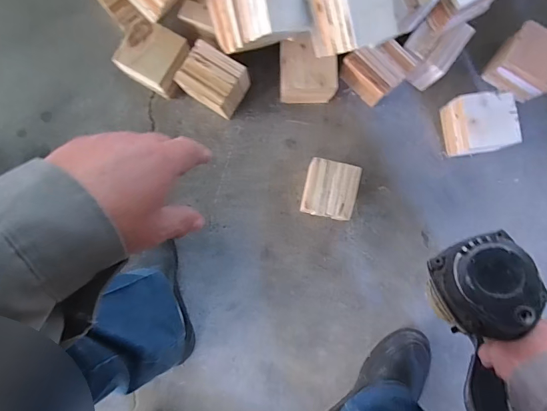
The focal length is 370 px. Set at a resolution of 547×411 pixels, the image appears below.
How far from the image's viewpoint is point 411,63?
0.634m

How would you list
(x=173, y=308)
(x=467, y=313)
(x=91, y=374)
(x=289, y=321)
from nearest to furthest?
1. (x=91, y=374)
2. (x=467, y=313)
3. (x=173, y=308)
4. (x=289, y=321)

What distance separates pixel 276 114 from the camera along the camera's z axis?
719 mm

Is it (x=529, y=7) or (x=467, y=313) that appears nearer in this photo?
(x=467, y=313)

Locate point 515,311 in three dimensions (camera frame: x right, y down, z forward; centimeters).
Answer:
(25.2, 11.1, 39.0)

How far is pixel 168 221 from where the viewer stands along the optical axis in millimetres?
277

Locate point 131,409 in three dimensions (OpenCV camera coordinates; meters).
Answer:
(-0.259, 0.374, 0.682)

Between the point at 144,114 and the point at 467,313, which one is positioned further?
the point at 144,114

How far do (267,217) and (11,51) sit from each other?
0.716m

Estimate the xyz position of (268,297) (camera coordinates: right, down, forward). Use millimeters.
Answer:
(-9, 170, 692)

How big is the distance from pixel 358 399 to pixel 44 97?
0.823 meters

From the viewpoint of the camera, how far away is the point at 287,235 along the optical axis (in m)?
0.697

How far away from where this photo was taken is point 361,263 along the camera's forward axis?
697mm

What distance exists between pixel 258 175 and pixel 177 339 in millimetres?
318

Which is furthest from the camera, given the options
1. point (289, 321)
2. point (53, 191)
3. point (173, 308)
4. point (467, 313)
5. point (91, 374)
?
point (289, 321)

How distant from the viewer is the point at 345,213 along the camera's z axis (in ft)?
1.997

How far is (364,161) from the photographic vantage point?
0.706 m

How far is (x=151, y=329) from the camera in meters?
0.523

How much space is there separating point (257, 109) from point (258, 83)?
4.8cm

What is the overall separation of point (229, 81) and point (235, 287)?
36.6 centimetres

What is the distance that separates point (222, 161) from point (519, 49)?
1.835 feet

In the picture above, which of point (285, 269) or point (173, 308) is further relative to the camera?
point (285, 269)

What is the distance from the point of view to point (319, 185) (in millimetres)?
611
